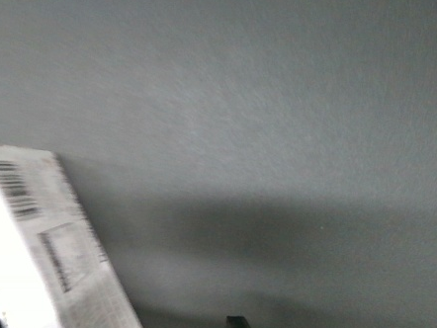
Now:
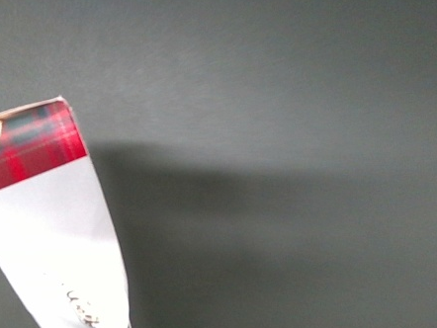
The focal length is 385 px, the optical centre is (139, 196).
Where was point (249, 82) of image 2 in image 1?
[328, 92]
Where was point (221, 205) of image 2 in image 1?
[281, 253]
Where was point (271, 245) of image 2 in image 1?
[348, 312]
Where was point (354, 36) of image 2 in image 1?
out of view
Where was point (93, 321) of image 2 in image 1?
moved
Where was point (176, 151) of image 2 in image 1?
[224, 177]
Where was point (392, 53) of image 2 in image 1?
out of view
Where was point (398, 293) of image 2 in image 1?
out of view
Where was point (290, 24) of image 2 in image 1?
[389, 16]
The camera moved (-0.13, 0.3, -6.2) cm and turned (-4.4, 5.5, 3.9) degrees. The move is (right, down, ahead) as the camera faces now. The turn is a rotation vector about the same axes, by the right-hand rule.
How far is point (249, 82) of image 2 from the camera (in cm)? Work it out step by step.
Same point in image 1: (328, 92)
Lens distortion: small
Without the rotation = (328, 92) rotated by (4.4, -5.5, -3.9) degrees = (280, 53)
Shift in x = 280 - 249 = 31 px
Pixels from centre = 280 - 139 = 141 px
Depth = (focal length * move right - pixels from centre * move ahead) / shift = (385 * (-0.13) - 141 * (-6.2)) / 31 = (-50.05 - (-874.2)) / 31 = 824.15 / 31 = 26.6 cm
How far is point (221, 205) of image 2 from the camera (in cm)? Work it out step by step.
Same point in image 1: (281, 253)
Lens distortion: small
Without the rotation = (281, 253) rotated by (4.4, -5.5, -3.9) degrees = (242, 214)
Shift in x = 242 - 221 = 21 px
Pixels from centre = 242 - 139 = 103 px
Depth = (focal length * move right - pixels from centre * move ahead) / shift = (385 * (-0.13) - 103 * (-6.2)) / 21 = (-50.05 - (-638.6)) / 21 = 588.55 / 21 = 28.0 cm
